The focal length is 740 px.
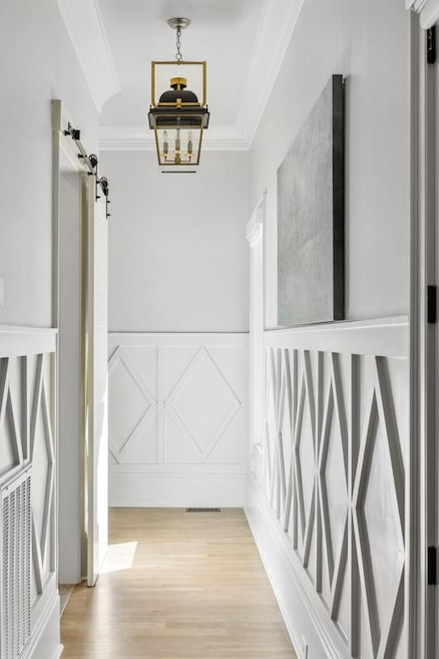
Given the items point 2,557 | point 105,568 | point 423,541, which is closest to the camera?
point 423,541

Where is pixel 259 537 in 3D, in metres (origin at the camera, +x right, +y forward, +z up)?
(0.26, 4.82, -1.36)

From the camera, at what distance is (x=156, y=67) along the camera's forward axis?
15.4 ft

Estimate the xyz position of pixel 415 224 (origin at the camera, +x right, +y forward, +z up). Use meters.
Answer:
(0.45, 1.72, 0.24)

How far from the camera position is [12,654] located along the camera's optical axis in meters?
2.34

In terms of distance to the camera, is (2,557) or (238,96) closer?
(2,557)

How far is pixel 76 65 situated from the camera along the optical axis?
3.90 m

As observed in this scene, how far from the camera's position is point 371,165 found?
2181 millimetres

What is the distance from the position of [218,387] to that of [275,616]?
2.66 m

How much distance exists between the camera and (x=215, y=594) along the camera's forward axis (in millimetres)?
3940

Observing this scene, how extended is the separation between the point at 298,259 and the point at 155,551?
2.38m

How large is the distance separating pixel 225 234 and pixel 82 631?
3641 mm

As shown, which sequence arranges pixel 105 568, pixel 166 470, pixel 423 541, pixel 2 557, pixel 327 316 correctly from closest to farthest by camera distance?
1. pixel 423 541
2. pixel 2 557
3. pixel 327 316
4. pixel 105 568
5. pixel 166 470

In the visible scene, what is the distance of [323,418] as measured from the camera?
287 centimetres

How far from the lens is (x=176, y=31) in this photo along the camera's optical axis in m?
4.16

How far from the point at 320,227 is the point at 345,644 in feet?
4.79

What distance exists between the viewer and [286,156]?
3.69 meters

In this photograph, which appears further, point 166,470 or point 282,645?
point 166,470

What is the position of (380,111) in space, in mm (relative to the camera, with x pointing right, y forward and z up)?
(441, 2061, 598)

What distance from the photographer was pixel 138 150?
20.2 feet

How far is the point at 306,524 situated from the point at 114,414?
9.92 feet

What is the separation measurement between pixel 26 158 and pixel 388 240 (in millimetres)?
1368
